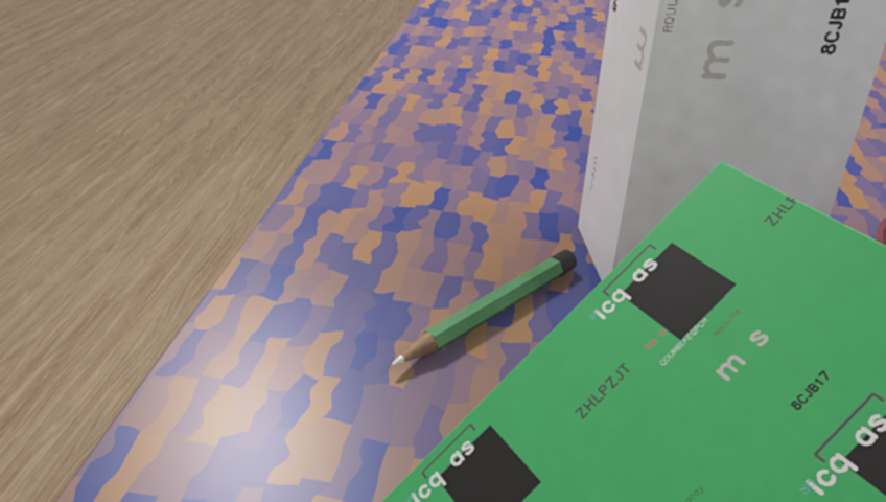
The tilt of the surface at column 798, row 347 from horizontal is 37°.
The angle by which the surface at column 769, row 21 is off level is 90°.
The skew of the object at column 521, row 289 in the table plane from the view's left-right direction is 46°.
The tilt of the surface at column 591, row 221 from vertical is 0°.
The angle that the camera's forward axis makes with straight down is 59°.
